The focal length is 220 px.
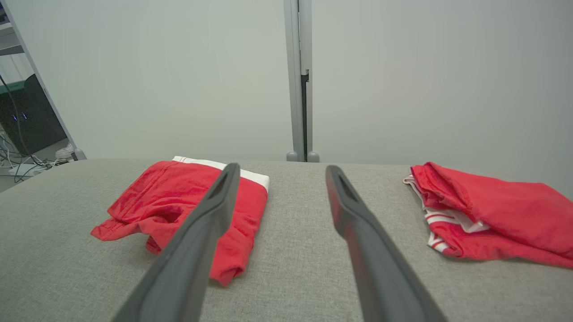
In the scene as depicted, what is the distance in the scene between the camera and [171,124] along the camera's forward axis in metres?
0.797

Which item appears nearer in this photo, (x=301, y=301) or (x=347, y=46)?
(x=301, y=301)

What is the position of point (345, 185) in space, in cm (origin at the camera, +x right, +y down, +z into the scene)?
(2.5, 1.2, 9.2)

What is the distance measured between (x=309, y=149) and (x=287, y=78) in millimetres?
238

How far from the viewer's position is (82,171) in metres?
0.490

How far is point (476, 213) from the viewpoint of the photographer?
0.225m

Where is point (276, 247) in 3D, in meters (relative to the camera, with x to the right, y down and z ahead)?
(-0.010, 0.102, 0.251)

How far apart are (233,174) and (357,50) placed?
0.592 metres

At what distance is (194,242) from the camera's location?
0.066 m

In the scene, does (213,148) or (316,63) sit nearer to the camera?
(316,63)

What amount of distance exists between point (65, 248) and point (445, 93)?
825mm

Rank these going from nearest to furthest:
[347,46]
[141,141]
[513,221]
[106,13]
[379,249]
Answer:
[379,249] < [513,221] < [347,46] < [106,13] < [141,141]

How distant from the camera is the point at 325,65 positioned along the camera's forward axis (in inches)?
23.75

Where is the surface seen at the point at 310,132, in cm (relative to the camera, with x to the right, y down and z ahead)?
(8.0, -8.3, 70.7)

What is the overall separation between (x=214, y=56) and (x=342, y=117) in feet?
1.386

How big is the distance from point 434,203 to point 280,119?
506mm

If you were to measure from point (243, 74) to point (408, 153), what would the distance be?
1.824ft

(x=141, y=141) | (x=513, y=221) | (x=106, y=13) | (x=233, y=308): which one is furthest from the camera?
(x=141, y=141)

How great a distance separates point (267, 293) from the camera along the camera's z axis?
0.674 feet

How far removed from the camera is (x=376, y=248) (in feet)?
0.212

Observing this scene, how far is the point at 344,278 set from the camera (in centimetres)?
21.2

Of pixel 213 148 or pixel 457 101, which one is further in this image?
pixel 213 148

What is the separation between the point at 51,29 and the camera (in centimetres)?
71.0
